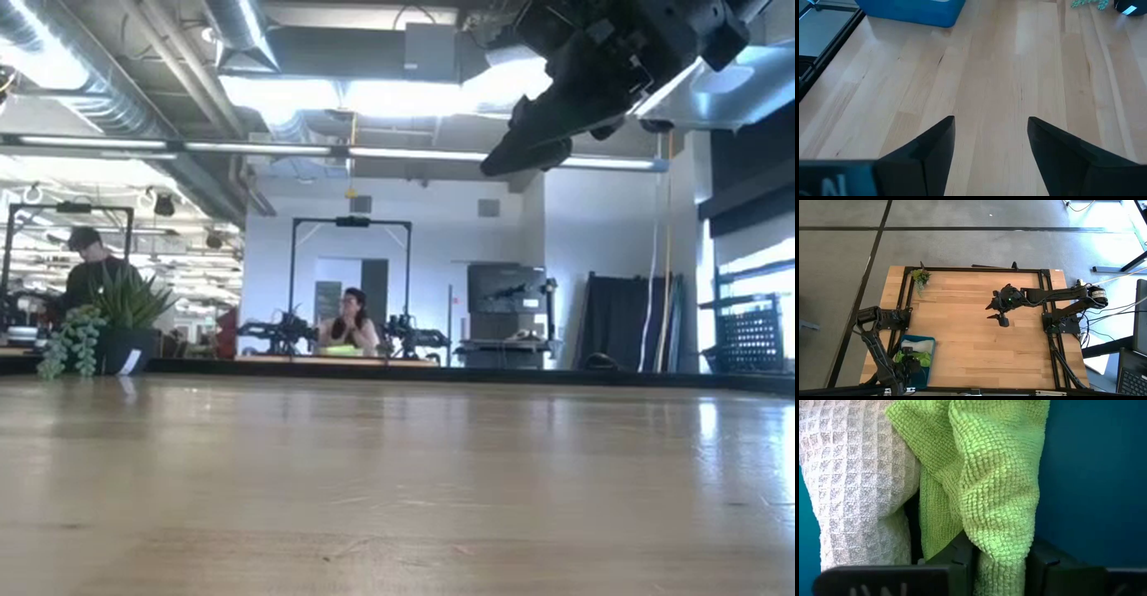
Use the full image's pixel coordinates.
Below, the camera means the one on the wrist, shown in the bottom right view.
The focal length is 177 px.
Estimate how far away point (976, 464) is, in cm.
7.4
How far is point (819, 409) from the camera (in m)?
0.095
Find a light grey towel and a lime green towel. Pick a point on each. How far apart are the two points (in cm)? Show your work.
Light grey towel: at (853, 481), depth ~ 9.4 cm
Lime green towel: at (1000, 481), depth ~ 7.2 cm
Offset across the image ~ 7.6 cm
Depth offset = 9.4 - 7.2 = 2.2 cm
Straight-line distance = sqrt(offset across the image**2 + depth offset**2) = sqrt(7.6**2 + 2.2**2) = 7.9 cm
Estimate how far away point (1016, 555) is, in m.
0.071
